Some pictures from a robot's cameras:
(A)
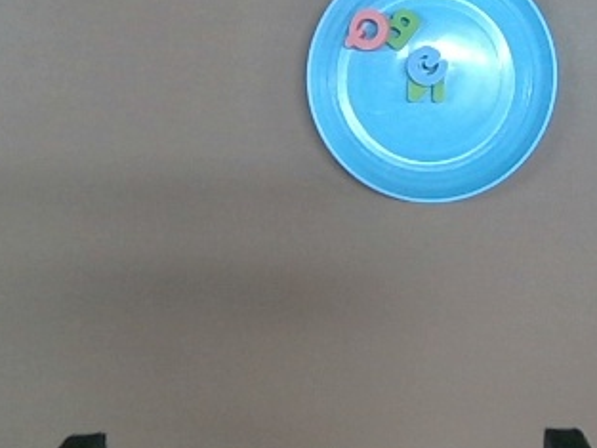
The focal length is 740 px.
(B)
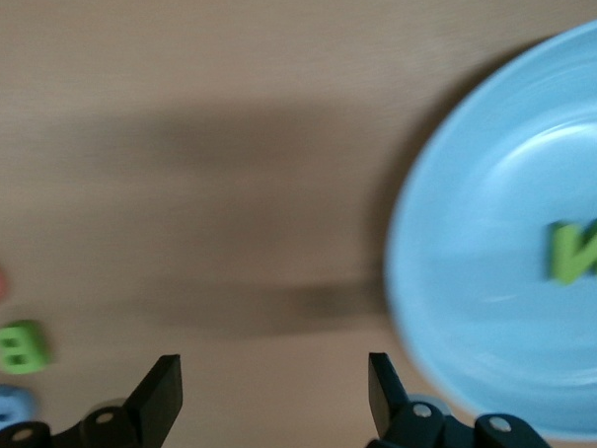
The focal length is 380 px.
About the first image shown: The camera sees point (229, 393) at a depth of 66 cm.
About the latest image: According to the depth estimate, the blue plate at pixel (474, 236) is 18 cm from the camera.
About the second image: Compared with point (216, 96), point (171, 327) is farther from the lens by 4 cm.
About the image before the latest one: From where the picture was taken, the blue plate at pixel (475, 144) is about 59 cm away.
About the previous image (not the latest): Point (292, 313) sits 64 cm from the camera.
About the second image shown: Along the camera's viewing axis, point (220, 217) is 20 cm out.
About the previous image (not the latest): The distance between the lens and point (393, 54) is 59 cm.
